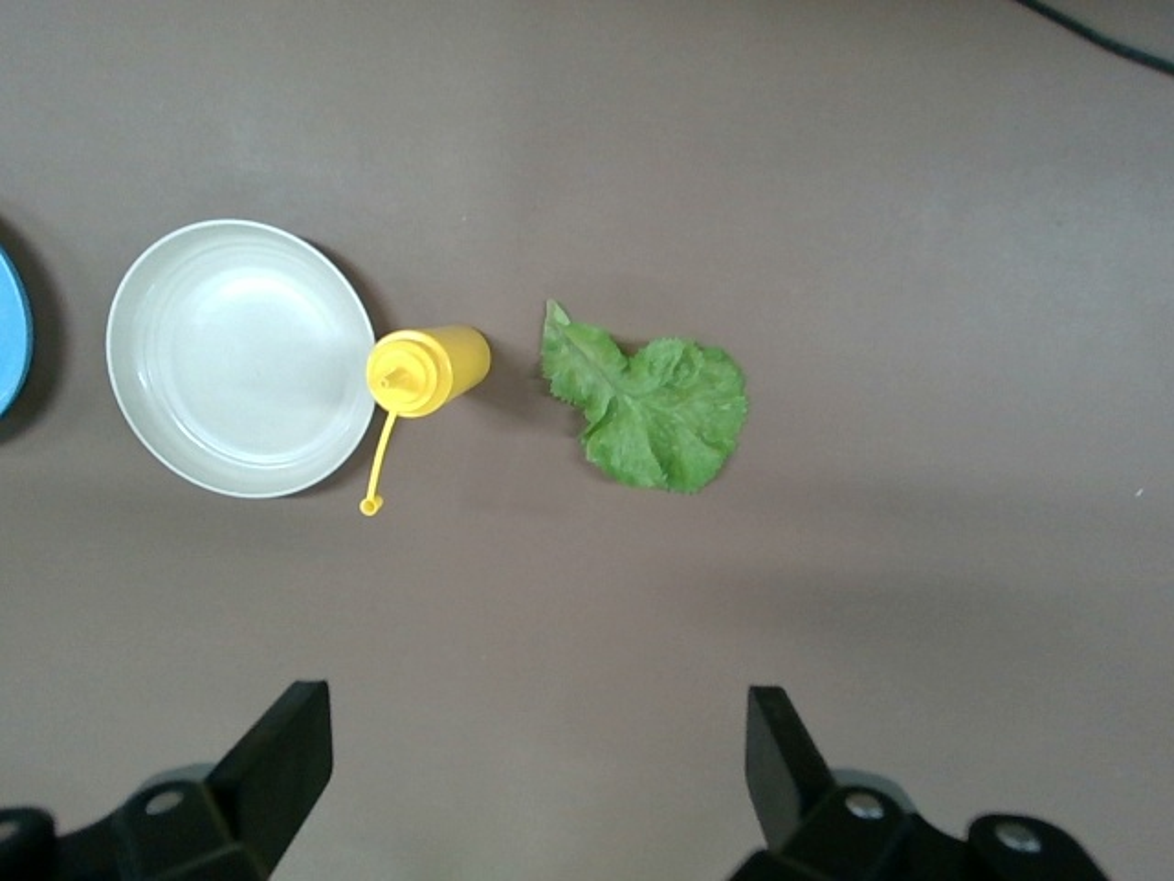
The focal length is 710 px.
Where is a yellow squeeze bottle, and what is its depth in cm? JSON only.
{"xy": [417, 368], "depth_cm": 37.3}
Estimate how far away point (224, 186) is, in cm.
50.4
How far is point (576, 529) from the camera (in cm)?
54.4
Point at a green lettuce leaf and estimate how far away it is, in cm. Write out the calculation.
Position in the image: (663, 408)
Edges: (548, 381), (737, 434)
Apparent size = sqrt((737 - 548)**2 + (434 - 381)**2) = 196 px
Physical size ~ 14.3 cm
Distance = focal length * physical size / apparent size = 710 * 14.3 / 196 = 51.8 cm
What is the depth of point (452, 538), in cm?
54.9
